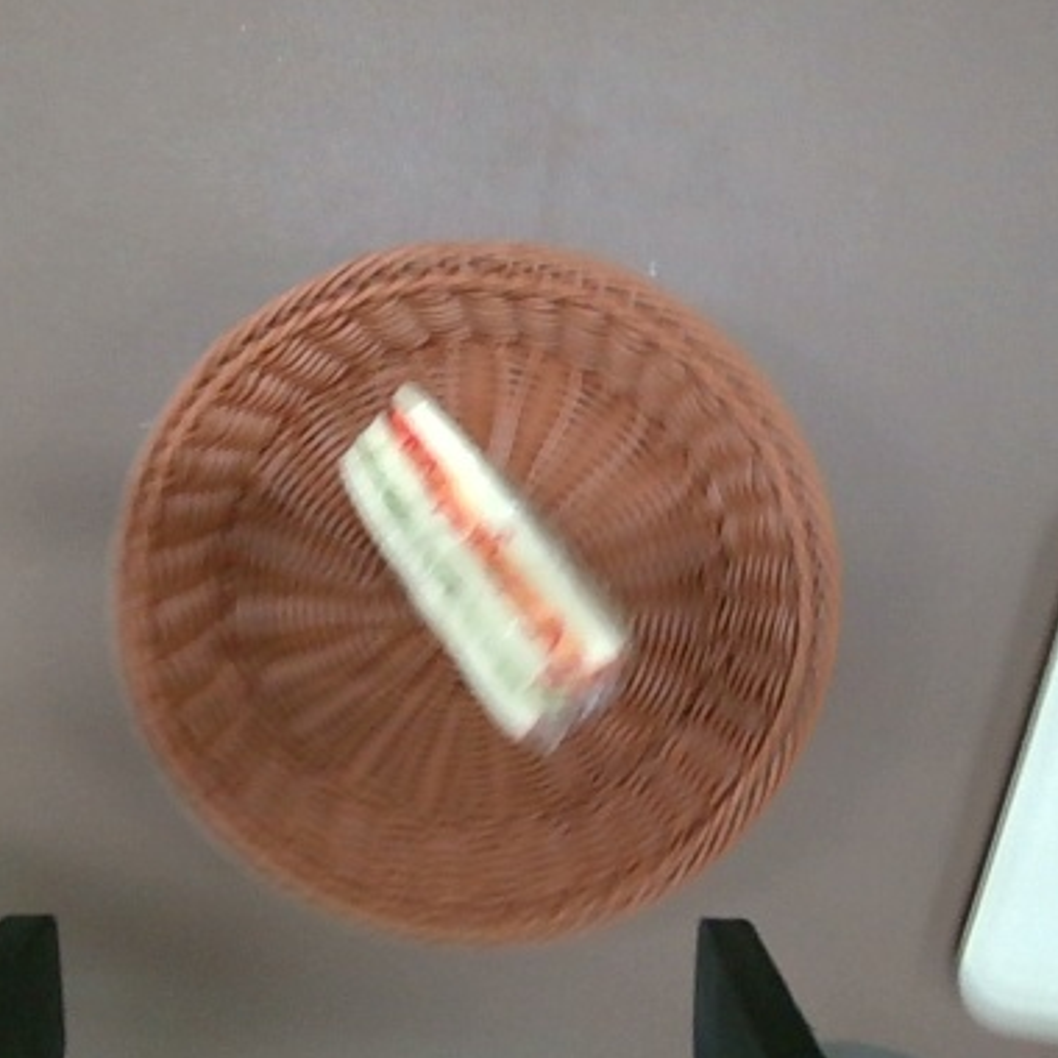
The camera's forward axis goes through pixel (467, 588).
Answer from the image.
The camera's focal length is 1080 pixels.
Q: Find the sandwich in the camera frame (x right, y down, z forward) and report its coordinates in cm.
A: [0.6, -0.9, 38.8]
